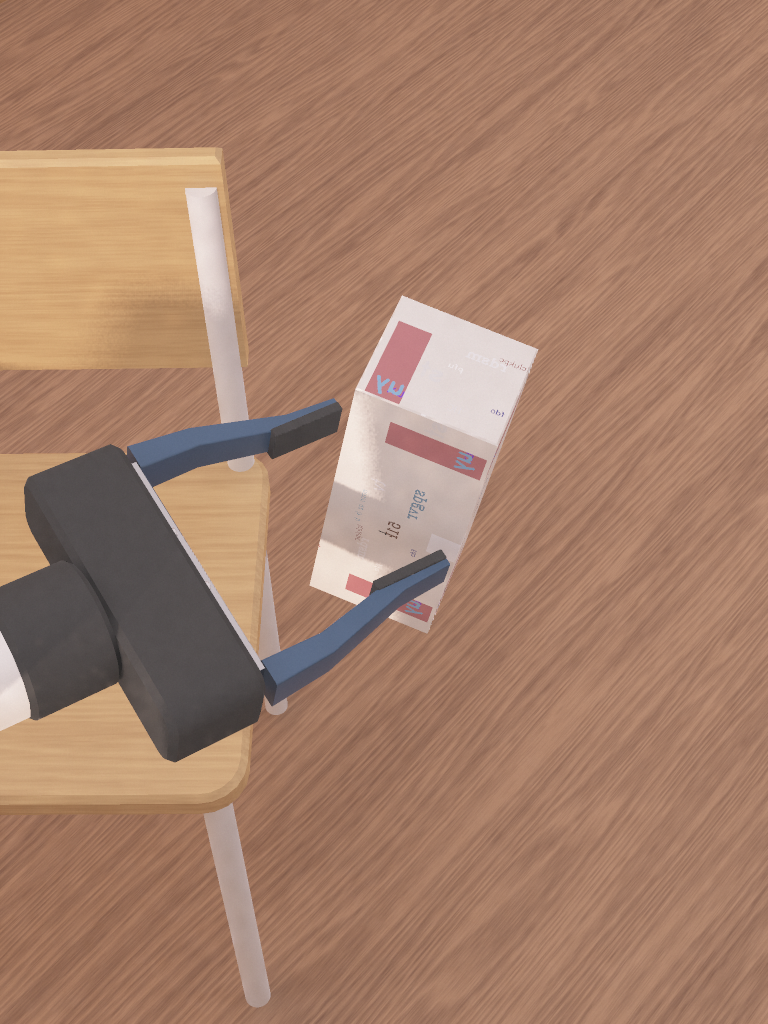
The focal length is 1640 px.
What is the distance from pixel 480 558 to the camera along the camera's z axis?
7.218 feet

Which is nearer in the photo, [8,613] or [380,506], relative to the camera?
[8,613]

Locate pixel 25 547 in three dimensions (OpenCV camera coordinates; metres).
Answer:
(-0.358, 0.035, 1.642)

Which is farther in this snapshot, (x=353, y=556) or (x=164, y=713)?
(x=353, y=556)

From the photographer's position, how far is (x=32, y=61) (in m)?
2.962

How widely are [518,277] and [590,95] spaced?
0.485 metres

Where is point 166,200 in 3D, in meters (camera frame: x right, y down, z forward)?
(-0.191, -0.273, 1.442)

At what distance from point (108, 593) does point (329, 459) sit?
154.7cm

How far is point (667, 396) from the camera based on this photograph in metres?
2.381

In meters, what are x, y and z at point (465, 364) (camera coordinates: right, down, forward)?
(0.040, -0.072, 0.796)

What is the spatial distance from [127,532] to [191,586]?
43mm

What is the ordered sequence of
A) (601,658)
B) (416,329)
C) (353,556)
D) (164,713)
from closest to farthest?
(164,713)
(416,329)
(353,556)
(601,658)

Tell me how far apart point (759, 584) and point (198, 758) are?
0.956 meters

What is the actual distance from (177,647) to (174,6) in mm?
2518

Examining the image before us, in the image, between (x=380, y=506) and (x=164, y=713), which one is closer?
(x=164, y=713)

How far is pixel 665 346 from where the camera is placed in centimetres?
244.7

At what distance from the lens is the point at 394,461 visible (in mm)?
813

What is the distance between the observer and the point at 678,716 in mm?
2031

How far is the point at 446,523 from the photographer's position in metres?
0.839

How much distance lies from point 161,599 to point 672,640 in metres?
1.410

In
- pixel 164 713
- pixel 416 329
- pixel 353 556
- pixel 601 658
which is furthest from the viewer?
pixel 601 658

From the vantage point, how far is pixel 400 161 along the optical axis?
9.010 ft

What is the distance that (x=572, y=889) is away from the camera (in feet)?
6.189
